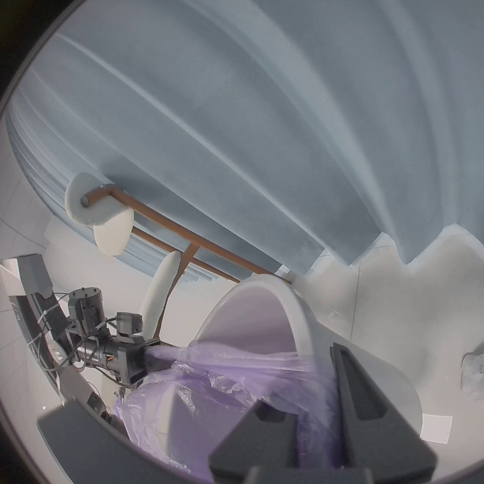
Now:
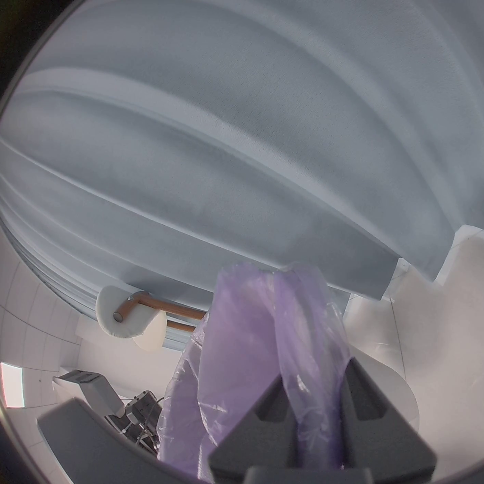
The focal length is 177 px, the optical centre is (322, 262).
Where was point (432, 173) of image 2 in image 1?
[445, 154]
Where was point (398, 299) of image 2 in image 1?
[366, 271]
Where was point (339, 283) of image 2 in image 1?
[315, 232]
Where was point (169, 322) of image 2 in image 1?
[134, 228]
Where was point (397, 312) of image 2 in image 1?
[361, 283]
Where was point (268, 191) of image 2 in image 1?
[277, 108]
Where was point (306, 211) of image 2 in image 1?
[308, 142]
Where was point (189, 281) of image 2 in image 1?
[165, 182]
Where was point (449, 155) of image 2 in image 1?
[468, 142]
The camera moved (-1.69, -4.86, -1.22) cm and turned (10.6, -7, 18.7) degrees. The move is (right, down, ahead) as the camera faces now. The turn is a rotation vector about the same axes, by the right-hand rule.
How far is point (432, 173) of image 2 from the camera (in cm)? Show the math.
Match in image 1: (445, 154)
Lens distortion: too large to triangulate
Estimated depth ≈ 26.7 cm
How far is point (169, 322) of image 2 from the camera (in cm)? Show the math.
Match in image 1: (134, 228)
Lens distortion: too large to triangulate
Estimated depth ≈ 55.5 cm
